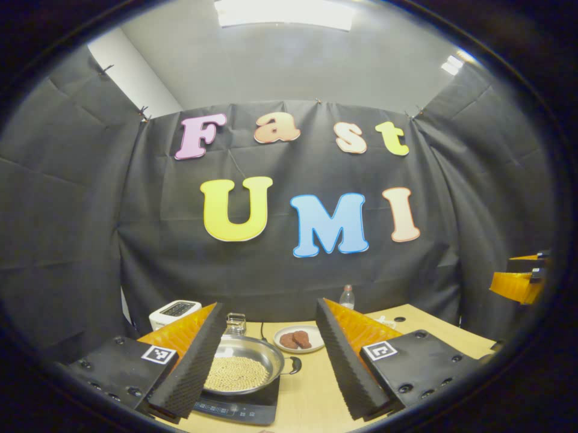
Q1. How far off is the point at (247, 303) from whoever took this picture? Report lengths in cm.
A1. about 80.9cm

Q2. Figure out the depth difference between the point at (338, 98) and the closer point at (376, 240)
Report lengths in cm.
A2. about 113.9cm

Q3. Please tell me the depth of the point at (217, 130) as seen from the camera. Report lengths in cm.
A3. about 97.3cm

